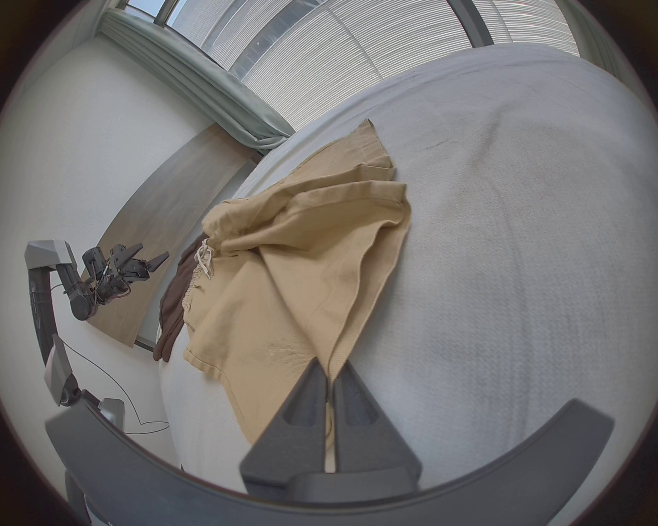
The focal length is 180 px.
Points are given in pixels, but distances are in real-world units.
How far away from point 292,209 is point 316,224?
2.5cm

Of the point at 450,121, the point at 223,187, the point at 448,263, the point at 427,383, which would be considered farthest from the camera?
the point at 223,187

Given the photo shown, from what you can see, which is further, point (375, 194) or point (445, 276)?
point (375, 194)

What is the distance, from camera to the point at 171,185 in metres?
0.74

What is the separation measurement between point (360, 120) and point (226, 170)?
106.3cm

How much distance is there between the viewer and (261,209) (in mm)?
162

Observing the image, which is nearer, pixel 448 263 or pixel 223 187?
pixel 448 263

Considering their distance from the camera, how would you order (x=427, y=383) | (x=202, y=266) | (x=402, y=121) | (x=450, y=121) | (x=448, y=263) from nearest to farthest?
(x=427, y=383)
(x=448, y=263)
(x=450, y=121)
(x=402, y=121)
(x=202, y=266)

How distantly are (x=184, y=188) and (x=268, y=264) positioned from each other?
1.09 metres

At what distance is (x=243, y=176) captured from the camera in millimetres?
1105

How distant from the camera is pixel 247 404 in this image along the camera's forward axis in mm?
113

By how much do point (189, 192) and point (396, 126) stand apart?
111.2 centimetres

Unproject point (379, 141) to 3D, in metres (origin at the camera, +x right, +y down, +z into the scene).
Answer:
(0.065, -0.156, 0.196)

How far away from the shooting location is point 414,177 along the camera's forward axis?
0.415 ft

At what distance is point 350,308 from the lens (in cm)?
9.3

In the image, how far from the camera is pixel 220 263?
1.038 feet

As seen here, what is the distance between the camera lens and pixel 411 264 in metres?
0.10

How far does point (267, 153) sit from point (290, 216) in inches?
52.27

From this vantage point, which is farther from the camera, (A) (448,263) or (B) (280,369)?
(B) (280,369)

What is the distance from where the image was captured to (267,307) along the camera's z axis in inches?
5.76

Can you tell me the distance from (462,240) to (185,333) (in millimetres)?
481

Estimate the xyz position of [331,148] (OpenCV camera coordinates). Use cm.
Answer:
(0.5, -20.3, 27.9)

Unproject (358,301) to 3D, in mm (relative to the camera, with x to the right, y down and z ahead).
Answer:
(16, 21, 96)
